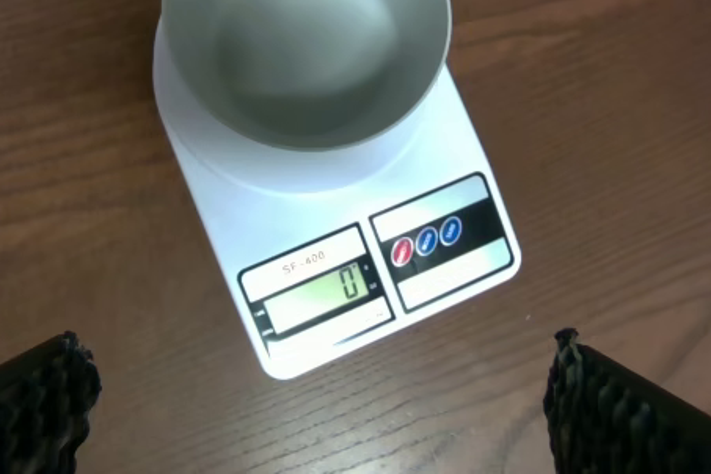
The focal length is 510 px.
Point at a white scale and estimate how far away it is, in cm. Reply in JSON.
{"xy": [361, 229], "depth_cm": 26.4}
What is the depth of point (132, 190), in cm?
27.5
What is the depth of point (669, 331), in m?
0.300
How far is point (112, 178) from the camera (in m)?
0.275
